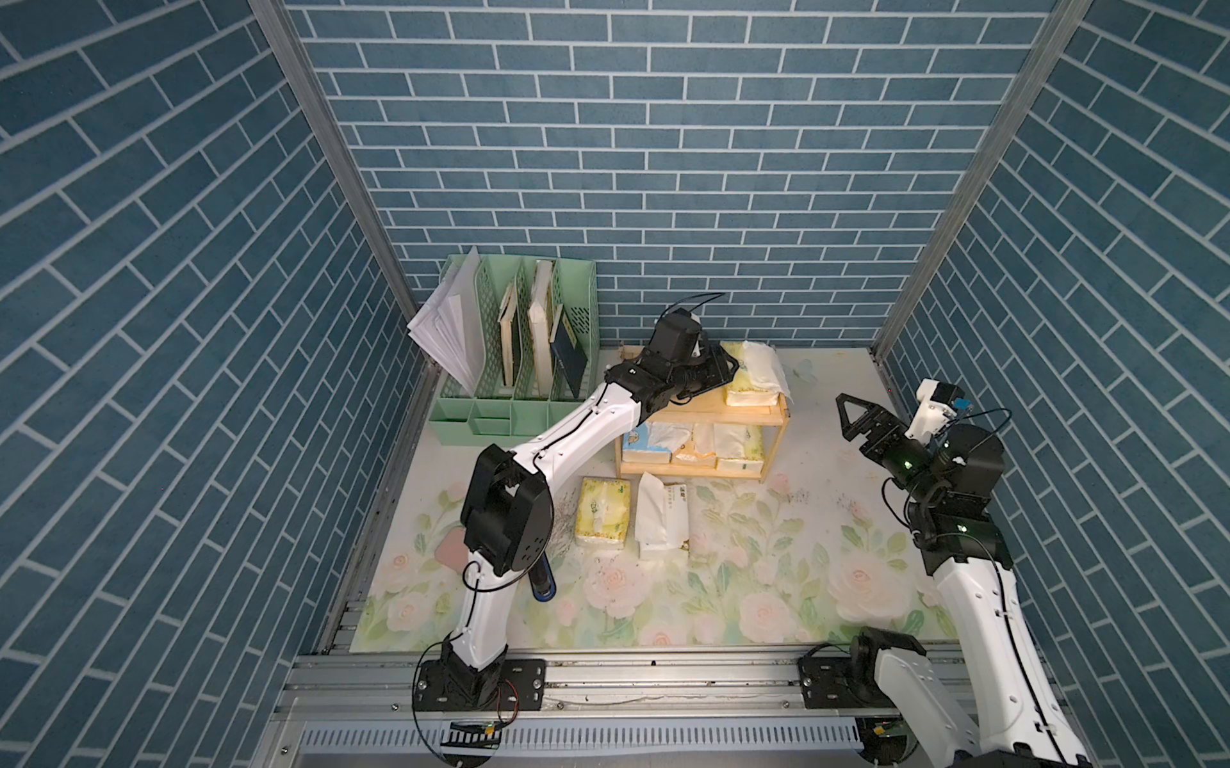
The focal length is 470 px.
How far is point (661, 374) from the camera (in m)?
0.674
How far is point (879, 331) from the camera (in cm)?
124.6
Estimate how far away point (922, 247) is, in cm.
105.4
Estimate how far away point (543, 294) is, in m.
0.960
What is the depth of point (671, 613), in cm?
82.8
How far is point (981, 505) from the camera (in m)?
0.557
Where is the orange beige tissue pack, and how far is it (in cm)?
(688, 453), 96.0 cm
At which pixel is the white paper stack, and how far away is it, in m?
(450, 332), 0.929 m
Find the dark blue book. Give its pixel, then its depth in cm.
(567, 347), 110.7 cm
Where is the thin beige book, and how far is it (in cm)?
(508, 312), 101.3 cm
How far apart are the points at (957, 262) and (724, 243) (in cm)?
49.0
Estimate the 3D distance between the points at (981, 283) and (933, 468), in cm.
54.0
